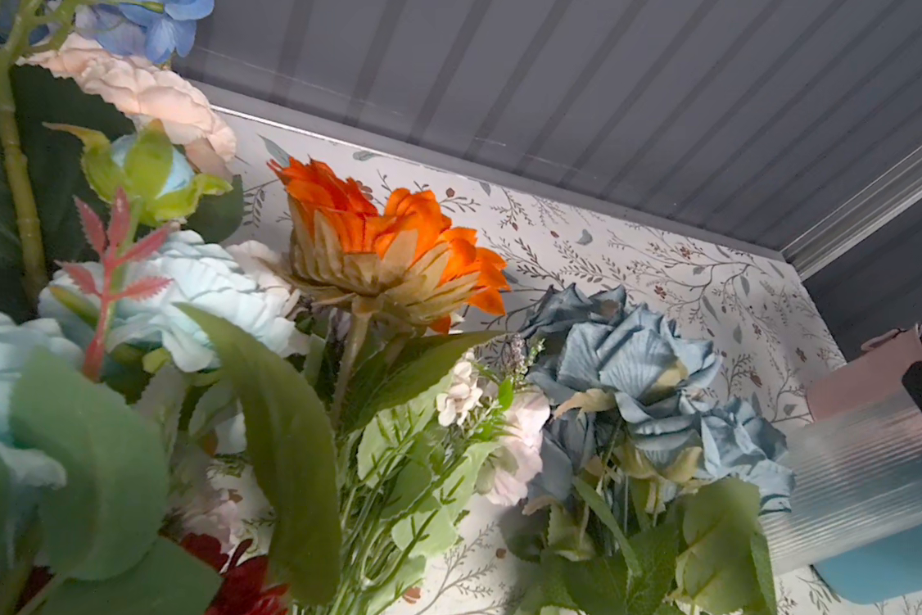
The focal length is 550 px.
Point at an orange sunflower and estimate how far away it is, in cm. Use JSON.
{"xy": [400, 262], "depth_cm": 19.3}
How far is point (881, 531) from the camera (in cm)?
35.8
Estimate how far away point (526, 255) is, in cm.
45.2
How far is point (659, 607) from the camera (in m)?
0.26
